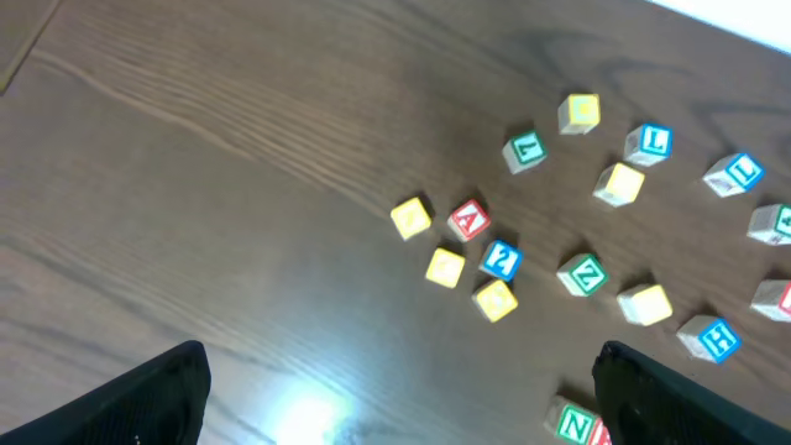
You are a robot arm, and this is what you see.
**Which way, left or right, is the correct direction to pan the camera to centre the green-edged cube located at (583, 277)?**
right

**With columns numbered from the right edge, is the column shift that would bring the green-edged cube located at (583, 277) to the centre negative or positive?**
positive

